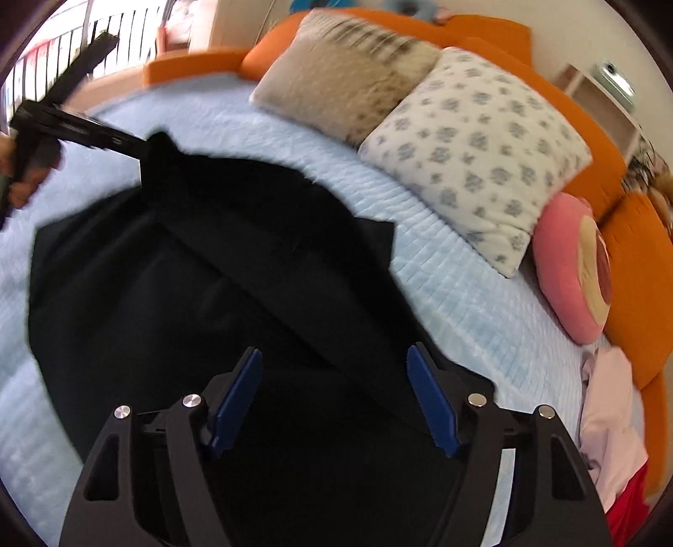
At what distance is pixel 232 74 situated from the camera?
72.8cm

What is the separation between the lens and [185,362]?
14.2 centimetres

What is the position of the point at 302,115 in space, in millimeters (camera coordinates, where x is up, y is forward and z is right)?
(387, 523, -82)

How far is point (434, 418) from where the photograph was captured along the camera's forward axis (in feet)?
0.252

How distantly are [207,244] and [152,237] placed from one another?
0.208ft

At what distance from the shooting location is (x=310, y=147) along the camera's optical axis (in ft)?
1.559

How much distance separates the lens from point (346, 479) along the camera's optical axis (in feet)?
0.419

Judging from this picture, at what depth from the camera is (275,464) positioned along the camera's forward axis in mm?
121

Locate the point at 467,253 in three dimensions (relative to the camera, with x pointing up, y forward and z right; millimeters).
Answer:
(42, 401, 223)

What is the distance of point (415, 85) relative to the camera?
44.2 centimetres

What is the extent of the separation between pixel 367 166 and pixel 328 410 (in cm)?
47.0

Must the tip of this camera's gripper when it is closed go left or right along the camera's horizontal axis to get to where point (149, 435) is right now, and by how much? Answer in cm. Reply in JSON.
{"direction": "left", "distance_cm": 5.9}

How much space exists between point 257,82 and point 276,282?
3.118 ft

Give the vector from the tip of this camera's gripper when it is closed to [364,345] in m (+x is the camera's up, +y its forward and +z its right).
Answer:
(-0.013, 0.055, 0.019)

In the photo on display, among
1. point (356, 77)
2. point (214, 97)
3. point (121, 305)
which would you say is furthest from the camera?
point (214, 97)

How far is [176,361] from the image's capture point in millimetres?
140

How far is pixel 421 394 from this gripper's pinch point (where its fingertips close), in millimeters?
50

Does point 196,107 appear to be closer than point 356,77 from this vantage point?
No

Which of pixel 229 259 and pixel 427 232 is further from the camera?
pixel 427 232

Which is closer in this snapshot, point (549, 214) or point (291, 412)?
point (291, 412)

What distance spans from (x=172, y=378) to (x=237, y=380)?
9.0cm

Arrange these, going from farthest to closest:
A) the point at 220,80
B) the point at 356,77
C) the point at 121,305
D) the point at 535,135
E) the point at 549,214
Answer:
the point at 220,80 > the point at 356,77 > the point at 549,214 > the point at 535,135 > the point at 121,305

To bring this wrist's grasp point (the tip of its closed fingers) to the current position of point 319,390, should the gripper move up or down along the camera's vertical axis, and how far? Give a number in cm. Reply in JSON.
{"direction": "down", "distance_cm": 3.9}

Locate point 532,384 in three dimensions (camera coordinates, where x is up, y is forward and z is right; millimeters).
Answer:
(-148, 258, 272)

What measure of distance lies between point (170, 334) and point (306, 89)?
22.57 inches

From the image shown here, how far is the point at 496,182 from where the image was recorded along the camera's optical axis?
36.1cm
